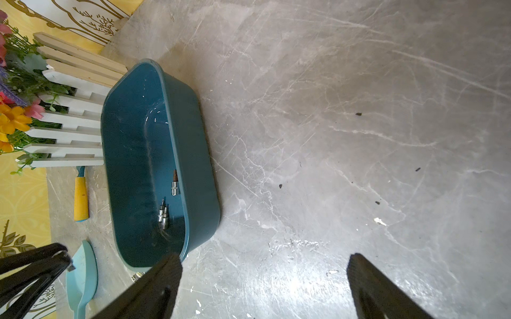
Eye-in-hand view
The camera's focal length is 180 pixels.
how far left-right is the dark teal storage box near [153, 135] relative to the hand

left: 19.4 cm

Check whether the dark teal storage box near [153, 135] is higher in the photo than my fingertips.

yes

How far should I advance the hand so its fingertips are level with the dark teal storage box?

24.1 cm

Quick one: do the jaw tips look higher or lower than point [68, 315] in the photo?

higher

